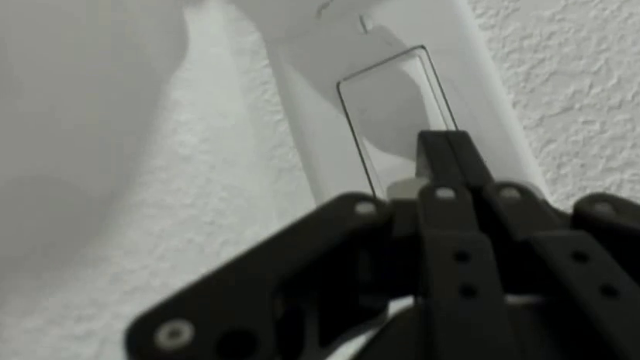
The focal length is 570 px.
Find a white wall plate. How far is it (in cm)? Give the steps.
Position in the image: (490, 82)
Endpoints: (295, 144), (492, 60)
Apparent size = √((492 − 295)² + (144 − 60)²) = 214 px
Physical size ≈ 7.5 cm
Depth = focal length × physical size ÷ apparent size = 570 × 7.5 ÷ 214 = 20.0 cm
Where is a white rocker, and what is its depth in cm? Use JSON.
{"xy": [381, 112], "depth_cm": 19.6}
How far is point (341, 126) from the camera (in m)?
0.20
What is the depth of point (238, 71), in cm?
21.8
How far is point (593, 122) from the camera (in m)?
0.18
